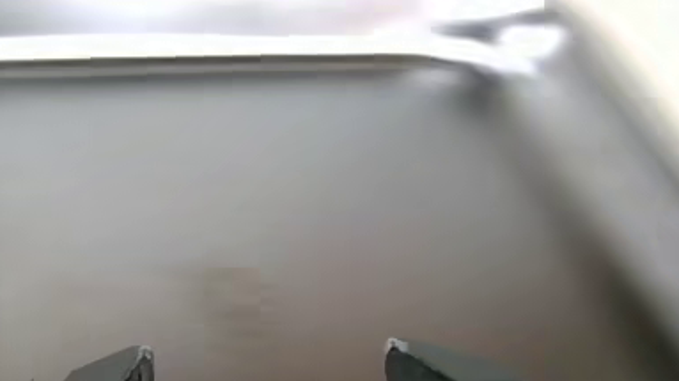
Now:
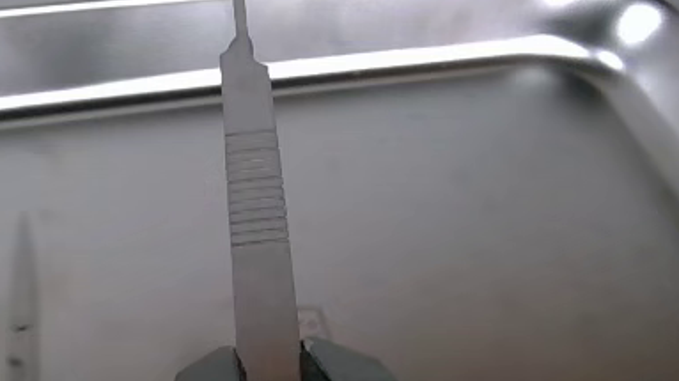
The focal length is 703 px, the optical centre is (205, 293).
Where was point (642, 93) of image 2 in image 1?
[525, 101]
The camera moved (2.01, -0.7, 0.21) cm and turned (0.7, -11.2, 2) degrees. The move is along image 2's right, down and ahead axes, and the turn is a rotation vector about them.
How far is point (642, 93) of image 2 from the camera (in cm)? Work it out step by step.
Same point in image 1: (525, 101)
Lens distortion: small
Without the rotation = (525, 101) rotated by (-0.7, 11.2, -2) degrees = (700, 73)
Disparity in x = 700 - 642 = 58 px
Pixels from centre = 700 - 205 = 495 px
Depth = (focal length · move right - pixels from centre · move ahead) / disparity = (703 · 2.01 - 495 · 0.21) / 58 = (1413.03 - 103.95) / 58 = 1309.08 / 58 = 22.6 cm
